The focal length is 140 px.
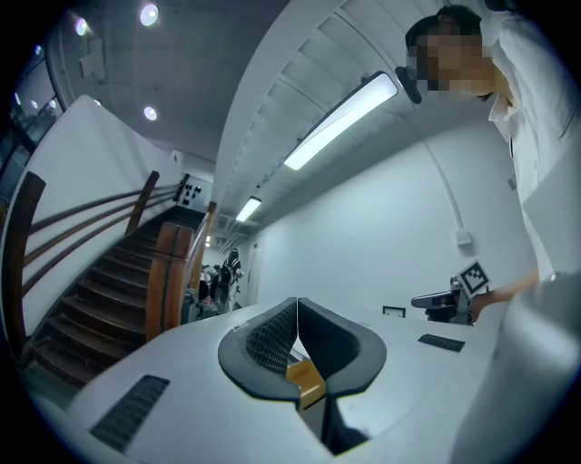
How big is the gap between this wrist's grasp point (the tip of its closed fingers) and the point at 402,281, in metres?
1.025

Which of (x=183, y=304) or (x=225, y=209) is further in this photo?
(x=225, y=209)

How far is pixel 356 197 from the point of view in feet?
4.193

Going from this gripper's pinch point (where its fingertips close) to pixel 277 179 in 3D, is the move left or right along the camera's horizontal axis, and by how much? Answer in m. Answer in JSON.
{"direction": "left", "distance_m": 0.289}

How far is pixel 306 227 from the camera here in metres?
1.848

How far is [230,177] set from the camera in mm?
2083

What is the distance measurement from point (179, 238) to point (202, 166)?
592.4 cm

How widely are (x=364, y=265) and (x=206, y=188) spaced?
6.910 meters

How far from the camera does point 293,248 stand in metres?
1.956

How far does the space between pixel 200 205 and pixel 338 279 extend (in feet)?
21.107

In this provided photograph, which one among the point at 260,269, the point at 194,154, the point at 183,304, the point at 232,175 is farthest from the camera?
the point at 194,154

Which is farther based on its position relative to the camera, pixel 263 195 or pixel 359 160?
pixel 263 195

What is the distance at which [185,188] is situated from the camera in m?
5.143

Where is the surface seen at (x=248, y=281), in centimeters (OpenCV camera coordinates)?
(-117.3, 125.9, 325.5)

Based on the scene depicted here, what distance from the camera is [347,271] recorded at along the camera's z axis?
45.96 inches

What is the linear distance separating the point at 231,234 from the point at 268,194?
2533mm

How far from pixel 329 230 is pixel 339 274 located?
1.577 feet

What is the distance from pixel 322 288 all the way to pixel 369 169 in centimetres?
130.6

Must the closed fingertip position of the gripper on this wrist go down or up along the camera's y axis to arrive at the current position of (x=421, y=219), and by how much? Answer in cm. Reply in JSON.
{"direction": "up", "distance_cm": 13.6}

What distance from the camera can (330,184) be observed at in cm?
164.2

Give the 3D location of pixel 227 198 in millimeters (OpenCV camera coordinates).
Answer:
(-1457, -711, 2755)

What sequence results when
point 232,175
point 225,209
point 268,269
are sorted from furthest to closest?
point 225,209 → point 268,269 → point 232,175

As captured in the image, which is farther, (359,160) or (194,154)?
(194,154)

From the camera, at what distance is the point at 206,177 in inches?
211.99

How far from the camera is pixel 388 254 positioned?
0.903 meters

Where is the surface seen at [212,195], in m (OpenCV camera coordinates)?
(-1.505, -0.671, 2.264)

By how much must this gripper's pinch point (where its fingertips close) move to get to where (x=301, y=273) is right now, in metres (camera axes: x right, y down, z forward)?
(0.079, 0.467, 1.562)
